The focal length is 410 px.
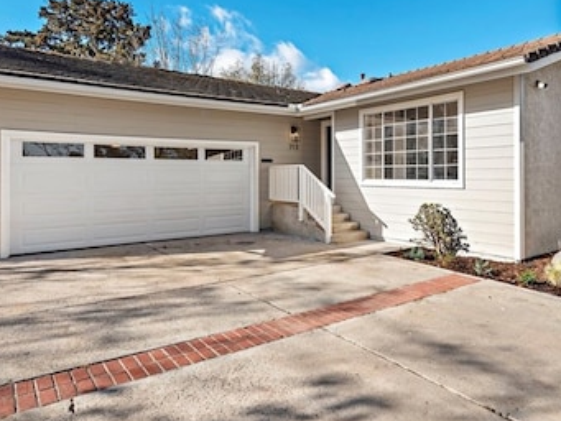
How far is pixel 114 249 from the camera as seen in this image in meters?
8.70

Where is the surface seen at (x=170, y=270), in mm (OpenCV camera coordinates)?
(-1759, 925, 6850)

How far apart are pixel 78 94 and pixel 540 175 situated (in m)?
9.09

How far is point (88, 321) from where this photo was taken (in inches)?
183

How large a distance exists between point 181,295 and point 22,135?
5.07 metres

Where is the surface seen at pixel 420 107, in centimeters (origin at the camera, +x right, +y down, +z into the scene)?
(298, -220, 821)

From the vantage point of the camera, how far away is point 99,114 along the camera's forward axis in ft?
28.6

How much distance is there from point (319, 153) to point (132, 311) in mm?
8022

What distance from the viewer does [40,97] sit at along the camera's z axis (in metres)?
8.10

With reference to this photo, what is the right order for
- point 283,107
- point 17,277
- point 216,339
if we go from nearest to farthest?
1. point 216,339
2. point 17,277
3. point 283,107

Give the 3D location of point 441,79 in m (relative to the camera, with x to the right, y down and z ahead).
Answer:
(3.01, -2.45, 7.13)

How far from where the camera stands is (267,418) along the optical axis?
2824 mm

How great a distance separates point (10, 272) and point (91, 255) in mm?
1391

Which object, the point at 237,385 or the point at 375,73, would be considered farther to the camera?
the point at 375,73

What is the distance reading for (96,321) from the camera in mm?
4652

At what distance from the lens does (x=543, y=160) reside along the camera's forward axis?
714cm

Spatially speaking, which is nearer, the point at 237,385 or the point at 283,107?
the point at 237,385

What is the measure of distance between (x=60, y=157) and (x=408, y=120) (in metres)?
7.28

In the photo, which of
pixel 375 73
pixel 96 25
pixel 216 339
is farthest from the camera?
pixel 96 25

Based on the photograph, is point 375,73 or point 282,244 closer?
point 282,244

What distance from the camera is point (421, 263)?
6.97 meters

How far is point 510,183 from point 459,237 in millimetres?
1303

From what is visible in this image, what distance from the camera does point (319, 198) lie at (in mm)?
9332
